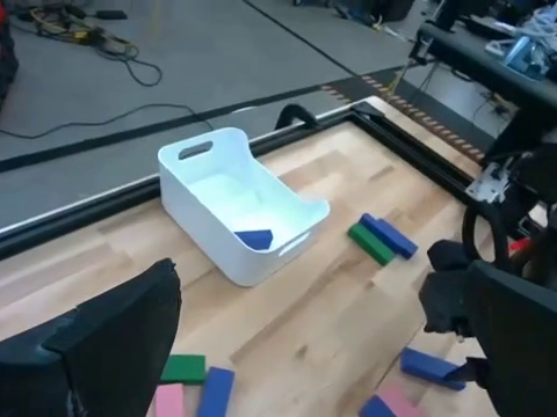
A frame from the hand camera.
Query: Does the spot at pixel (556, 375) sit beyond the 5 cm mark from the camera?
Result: Yes.
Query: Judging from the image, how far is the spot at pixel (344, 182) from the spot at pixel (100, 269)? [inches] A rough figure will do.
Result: Around 16 in.
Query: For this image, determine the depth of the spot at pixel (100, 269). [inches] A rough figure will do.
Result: Around 16 in.
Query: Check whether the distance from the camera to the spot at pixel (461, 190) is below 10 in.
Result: No.
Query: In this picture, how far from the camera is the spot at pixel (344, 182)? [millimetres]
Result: Around 654 mm.
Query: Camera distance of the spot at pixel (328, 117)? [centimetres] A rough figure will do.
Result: Around 77 cm.
